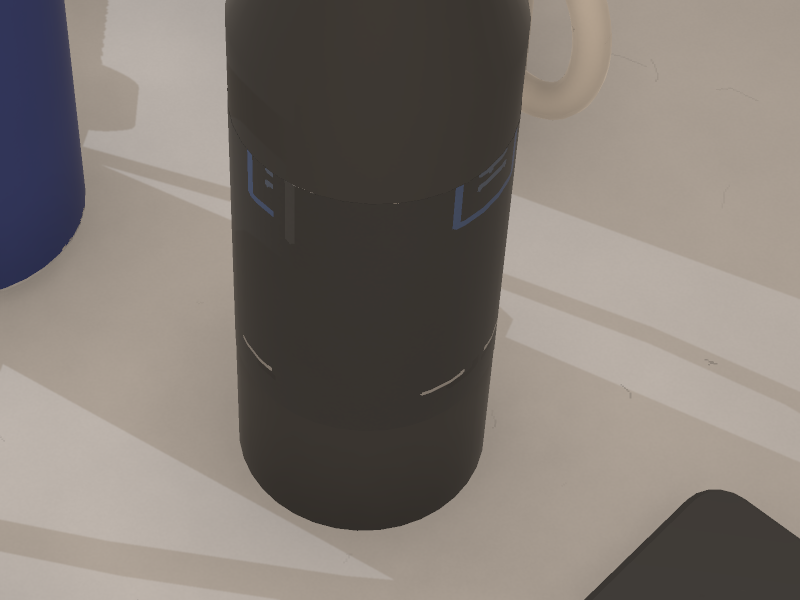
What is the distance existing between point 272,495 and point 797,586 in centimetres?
12.4

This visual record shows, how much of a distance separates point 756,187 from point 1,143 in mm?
205

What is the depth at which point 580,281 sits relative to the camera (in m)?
0.564

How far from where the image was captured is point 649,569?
19.47 inches

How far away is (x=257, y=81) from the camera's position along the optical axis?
0.413 m

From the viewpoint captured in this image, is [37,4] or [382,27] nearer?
[382,27]

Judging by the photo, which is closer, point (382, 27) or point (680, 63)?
point (382, 27)

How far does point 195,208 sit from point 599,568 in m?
0.149

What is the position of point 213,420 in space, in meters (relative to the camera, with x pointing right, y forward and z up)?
(-0.046, 0.532, -0.029)

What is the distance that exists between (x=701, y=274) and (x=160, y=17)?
17.4 cm

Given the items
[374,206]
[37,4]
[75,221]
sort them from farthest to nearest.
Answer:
[75,221], [37,4], [374,206]

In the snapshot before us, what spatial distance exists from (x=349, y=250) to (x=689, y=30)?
0.223 m

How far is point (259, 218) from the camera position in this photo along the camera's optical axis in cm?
44.3

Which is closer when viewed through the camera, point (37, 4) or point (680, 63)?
point (37, 4)

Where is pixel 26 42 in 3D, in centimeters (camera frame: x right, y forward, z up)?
(-8.6, 49.8, 5.9)

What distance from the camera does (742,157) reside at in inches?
23.41

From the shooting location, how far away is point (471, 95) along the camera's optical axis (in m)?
0.410

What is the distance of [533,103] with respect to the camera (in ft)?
1.862

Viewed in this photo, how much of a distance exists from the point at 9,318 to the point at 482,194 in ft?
0.538

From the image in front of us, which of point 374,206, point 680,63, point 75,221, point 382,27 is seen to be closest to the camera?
point 382,27

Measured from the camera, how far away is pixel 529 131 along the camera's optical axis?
1.962 ft

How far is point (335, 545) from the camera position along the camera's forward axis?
0.510m

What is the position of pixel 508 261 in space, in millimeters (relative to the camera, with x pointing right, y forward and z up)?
(28, 568, 10)
